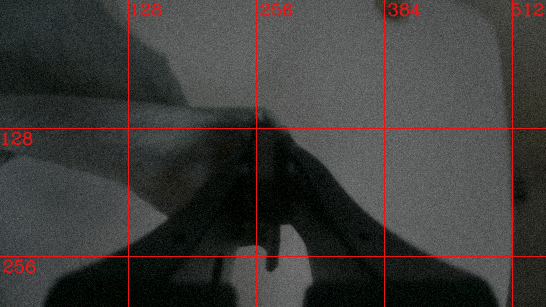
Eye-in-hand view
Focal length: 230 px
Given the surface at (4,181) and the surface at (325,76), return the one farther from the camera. The surface at (325,76)
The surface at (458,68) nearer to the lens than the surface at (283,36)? No
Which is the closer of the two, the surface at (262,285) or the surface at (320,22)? The surface at (262,285)
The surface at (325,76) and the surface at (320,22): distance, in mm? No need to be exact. About 87 mm
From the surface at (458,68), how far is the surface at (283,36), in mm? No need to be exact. About 304 mm
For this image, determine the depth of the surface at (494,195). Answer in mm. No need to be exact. About 357 mm
